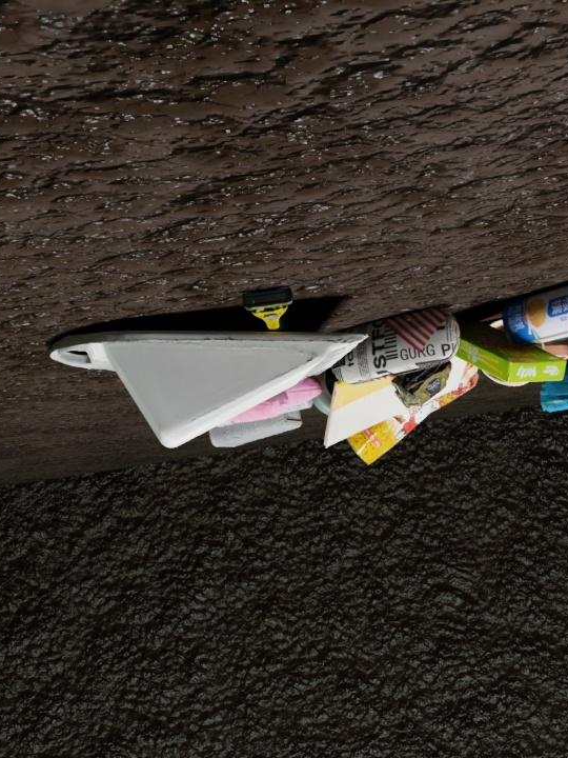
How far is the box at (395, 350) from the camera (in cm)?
106.9
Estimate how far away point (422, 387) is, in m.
1.124
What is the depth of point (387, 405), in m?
1.207
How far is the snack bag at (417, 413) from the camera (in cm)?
133.6
